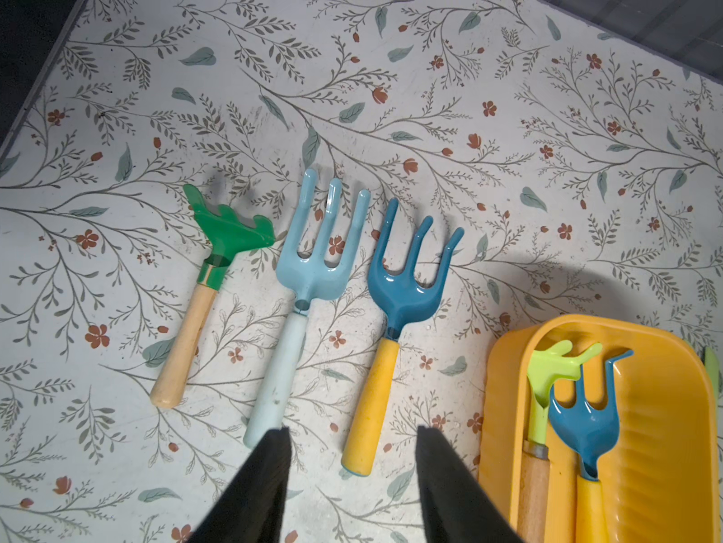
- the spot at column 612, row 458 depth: 29.7 cm.
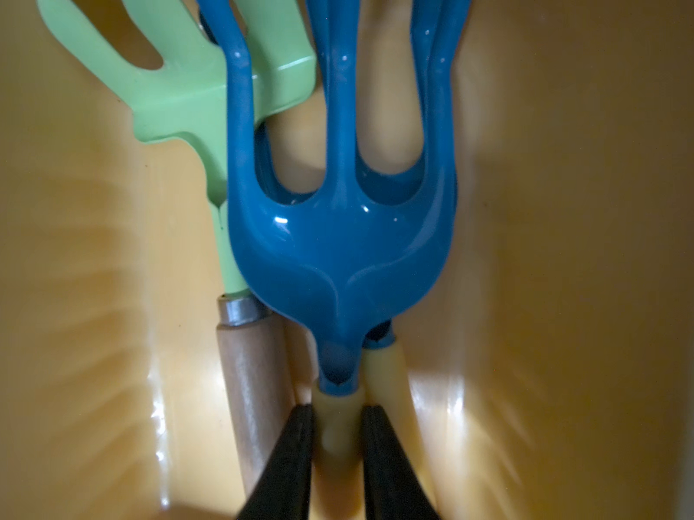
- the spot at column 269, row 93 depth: 10.0 cm.
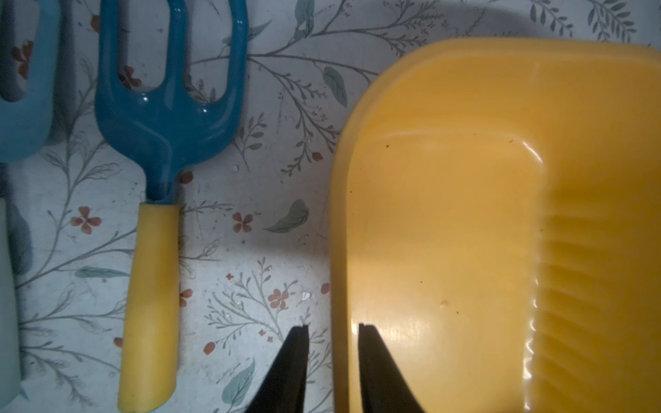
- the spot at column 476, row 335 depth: 15.6 cm.
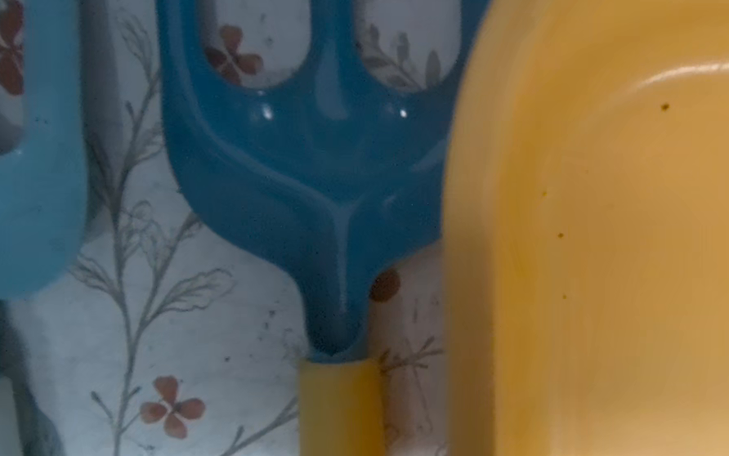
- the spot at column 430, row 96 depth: 12.4 cm.
